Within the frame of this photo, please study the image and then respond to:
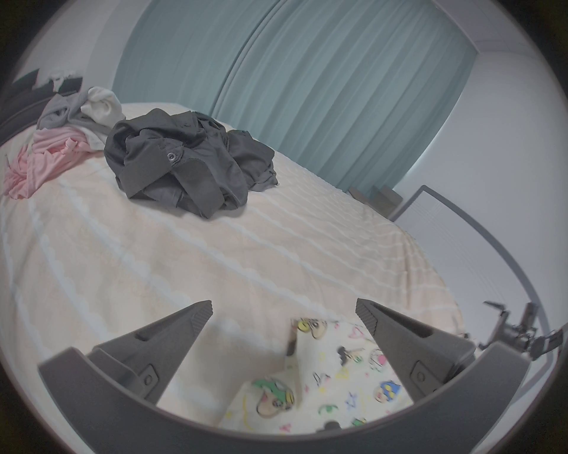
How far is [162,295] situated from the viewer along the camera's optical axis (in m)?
0.124

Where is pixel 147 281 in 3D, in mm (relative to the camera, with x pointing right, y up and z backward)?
(-142, -58, -123)

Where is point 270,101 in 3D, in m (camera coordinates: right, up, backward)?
(-0.092, 0.953, -0.957)

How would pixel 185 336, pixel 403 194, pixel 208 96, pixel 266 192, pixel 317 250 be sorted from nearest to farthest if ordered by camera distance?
1. pixel 185 336
2. pixel 317 250
3. pixel 266 192
4. pixel 208 96
5. pixel 403 194

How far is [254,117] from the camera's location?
1.033 metres

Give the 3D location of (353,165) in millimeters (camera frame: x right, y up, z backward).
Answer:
(637, 552, -1241)

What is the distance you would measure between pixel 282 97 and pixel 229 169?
42.63 inches

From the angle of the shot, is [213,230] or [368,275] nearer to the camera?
[213,230]

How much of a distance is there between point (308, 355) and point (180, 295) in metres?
0.154

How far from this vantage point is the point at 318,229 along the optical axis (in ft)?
1.352

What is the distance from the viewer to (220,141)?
0.288 meters

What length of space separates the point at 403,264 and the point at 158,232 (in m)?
0.681

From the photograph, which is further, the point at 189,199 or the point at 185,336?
the point at 189,199

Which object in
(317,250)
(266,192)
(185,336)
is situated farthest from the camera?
(266,192)

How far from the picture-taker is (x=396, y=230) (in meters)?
0.619

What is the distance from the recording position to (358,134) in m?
1.039

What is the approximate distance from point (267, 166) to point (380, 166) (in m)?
1.337

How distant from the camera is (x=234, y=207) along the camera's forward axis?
25.4 centimetres

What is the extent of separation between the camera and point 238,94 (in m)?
0.929

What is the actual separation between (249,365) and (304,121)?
4.368ft

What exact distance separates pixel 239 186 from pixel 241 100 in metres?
1.159

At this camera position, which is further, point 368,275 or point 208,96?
point 208,96

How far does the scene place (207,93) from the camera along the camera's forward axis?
916mm
